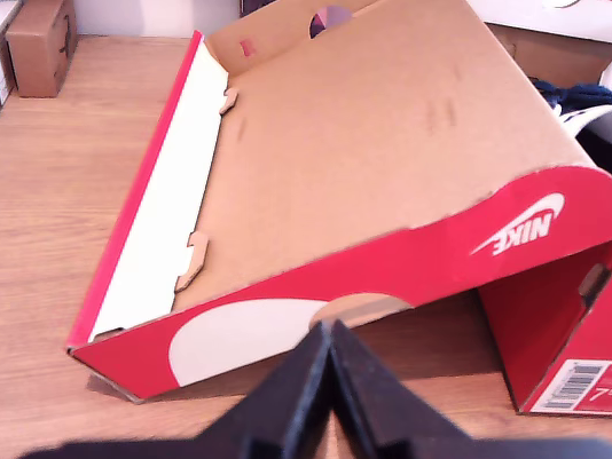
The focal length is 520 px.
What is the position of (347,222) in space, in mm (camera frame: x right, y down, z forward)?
(19, -3, 236)

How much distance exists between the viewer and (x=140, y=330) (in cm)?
19.3

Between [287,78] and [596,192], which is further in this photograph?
[287,78]

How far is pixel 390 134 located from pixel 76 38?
426 millimetres

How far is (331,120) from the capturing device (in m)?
0.312

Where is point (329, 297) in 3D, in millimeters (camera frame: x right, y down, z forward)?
(8, 24, 180)

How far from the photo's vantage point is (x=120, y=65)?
0.515 m

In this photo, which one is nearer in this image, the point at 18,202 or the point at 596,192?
the point at 596,192

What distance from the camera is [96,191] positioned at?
1.166 ft

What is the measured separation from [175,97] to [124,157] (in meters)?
0.072

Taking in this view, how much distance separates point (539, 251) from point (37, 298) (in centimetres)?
24.7

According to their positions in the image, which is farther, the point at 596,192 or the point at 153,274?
the point at 153,274

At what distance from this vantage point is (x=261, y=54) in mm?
450

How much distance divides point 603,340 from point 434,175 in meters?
0.096

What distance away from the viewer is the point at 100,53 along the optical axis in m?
0.534

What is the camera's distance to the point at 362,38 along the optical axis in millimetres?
378

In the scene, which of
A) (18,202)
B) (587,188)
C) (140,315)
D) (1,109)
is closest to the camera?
(587,188)

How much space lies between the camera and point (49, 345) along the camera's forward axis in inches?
10.13

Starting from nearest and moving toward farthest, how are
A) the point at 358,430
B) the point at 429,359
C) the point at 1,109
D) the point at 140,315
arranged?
1. the point at 358,430
2. the point at 140,315
3. the point at 429,359
4. the point at 1,109

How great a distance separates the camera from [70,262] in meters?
0.302

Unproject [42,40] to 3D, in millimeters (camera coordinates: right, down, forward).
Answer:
(-217, -157, 435)

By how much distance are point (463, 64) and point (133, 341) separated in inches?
8.60

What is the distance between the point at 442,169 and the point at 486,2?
0.283 m
